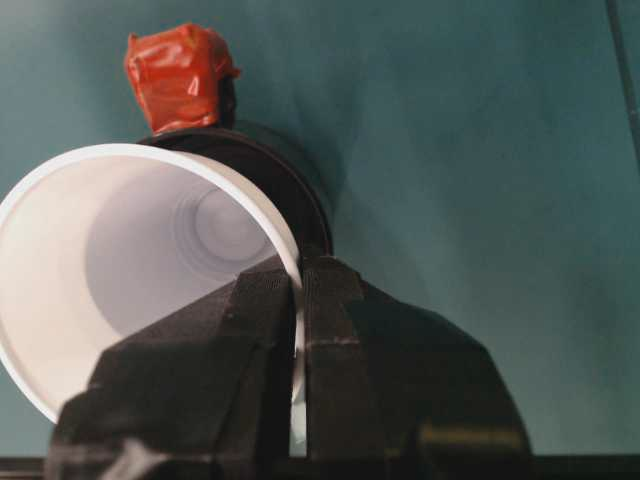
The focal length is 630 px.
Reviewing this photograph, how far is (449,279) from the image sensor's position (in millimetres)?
246

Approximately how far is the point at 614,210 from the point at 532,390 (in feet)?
0.263

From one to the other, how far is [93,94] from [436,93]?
0.124m

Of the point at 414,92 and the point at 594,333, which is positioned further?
the point at 594,333

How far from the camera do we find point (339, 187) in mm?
235

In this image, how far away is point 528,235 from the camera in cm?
24.1

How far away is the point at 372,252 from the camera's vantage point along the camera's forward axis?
24.3 centimetres

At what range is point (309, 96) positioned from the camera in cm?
22.6

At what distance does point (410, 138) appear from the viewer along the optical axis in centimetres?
23.0

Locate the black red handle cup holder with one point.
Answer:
[301, 191]

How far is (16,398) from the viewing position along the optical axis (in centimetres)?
25.9

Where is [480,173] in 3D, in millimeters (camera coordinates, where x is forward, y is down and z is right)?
(234, -36, 55)

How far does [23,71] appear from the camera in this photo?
0.731ft

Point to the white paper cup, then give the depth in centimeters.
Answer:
[131, 271], 17.0 centimeters

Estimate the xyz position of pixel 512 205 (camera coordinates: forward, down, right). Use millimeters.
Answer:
(238, -24, 68)

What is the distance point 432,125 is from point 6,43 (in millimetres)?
155

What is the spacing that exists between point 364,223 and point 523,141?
0.066 m

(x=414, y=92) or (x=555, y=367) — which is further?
(x=555, y=367)

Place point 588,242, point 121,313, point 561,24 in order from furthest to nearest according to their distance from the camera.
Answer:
point 588,242 → point 561,24 → point 121,313
